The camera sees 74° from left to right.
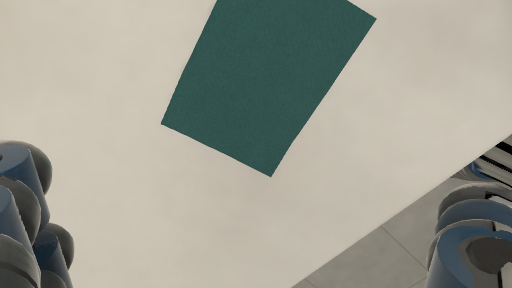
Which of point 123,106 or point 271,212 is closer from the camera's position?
point 123,106

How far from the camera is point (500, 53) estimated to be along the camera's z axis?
33.3cm

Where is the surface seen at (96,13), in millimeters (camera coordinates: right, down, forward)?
(-152, -124, 322)

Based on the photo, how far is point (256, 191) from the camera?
40.4 cm

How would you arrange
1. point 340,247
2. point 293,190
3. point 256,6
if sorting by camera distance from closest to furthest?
1. point 256,6
2. point 293,190
3. point 340,247

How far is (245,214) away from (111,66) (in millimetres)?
226

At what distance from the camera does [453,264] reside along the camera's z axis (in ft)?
0.233

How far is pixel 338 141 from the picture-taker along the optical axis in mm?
376

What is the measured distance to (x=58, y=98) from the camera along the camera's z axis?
35.8cm

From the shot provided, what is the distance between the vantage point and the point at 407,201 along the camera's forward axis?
1.339 ft

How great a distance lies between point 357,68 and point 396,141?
0.317 ft

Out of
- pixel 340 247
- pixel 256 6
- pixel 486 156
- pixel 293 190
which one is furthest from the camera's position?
pixel 486 156

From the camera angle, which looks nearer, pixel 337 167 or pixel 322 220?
pixel 337 167

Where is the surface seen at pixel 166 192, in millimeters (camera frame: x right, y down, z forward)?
(-107, 58, 406)

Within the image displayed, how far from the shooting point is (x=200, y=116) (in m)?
0.364

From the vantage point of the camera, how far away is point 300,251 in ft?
1.453

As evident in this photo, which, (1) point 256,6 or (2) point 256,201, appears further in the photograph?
(2) point 256,201

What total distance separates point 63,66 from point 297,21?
0.783ft

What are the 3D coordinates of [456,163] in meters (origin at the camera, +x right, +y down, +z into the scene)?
(0.228, 0.022, 0.386)

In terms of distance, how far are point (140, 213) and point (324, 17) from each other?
1.014ft

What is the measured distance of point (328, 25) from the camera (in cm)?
32.4

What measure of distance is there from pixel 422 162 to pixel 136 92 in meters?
0.325

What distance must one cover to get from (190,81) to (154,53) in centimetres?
4.4
